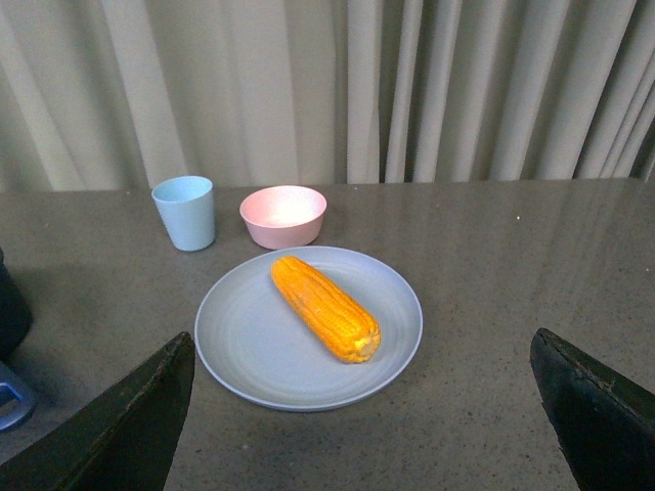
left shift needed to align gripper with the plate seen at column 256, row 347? Yes
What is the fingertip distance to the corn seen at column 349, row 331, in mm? ~268 millimetres
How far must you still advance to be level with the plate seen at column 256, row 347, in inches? ~8.8 inches
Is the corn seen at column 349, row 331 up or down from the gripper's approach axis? Down
